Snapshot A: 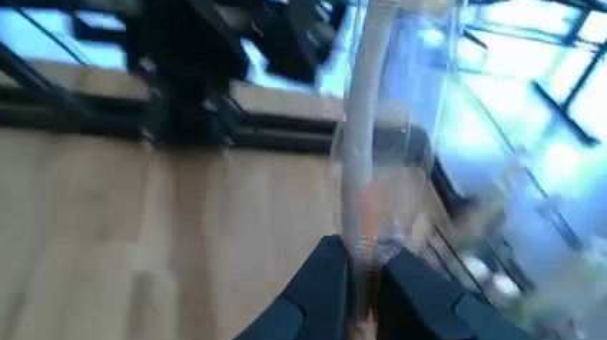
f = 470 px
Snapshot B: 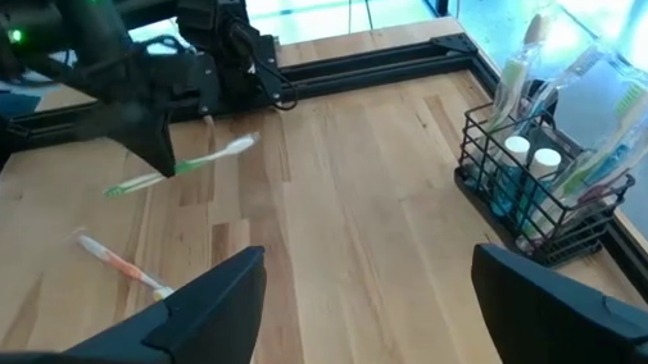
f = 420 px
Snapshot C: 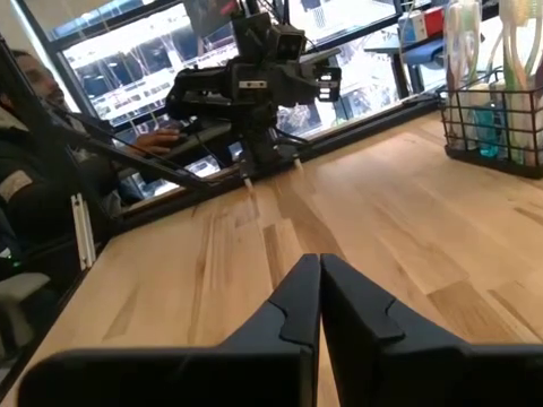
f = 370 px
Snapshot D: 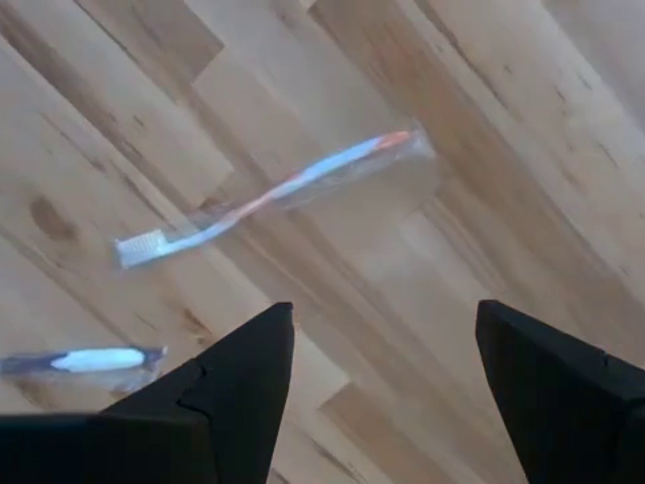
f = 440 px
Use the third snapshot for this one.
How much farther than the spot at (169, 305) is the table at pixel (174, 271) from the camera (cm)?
approximately 7.8 cm
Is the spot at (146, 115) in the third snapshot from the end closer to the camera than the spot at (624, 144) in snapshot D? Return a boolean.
false
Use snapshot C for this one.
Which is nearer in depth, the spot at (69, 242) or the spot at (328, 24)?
the spot at (69, 242)
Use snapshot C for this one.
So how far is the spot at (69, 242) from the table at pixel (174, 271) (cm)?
approximately 37.5 cm
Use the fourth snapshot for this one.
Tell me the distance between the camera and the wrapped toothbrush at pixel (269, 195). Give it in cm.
approximately 25.8 cm
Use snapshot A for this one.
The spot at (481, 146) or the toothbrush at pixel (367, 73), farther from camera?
the spot at (481, 146)
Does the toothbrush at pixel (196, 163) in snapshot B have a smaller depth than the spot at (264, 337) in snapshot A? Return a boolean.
false
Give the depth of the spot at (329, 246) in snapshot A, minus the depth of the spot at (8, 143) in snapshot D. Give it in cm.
-17.2 cm
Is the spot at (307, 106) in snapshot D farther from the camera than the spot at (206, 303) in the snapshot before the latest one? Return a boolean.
false
